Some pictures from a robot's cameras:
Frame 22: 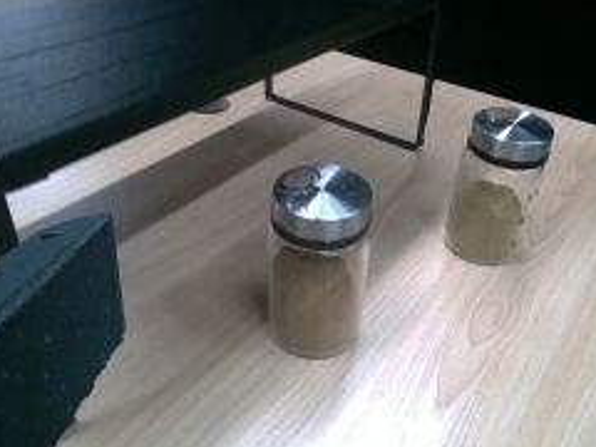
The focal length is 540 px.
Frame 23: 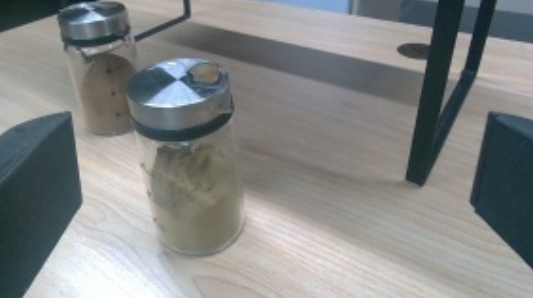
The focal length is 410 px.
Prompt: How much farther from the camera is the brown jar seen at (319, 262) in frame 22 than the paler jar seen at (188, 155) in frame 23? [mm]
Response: 84 mm

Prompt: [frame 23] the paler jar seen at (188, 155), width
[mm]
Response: 68 mm

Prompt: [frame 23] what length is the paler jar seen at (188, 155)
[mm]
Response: 149 mm

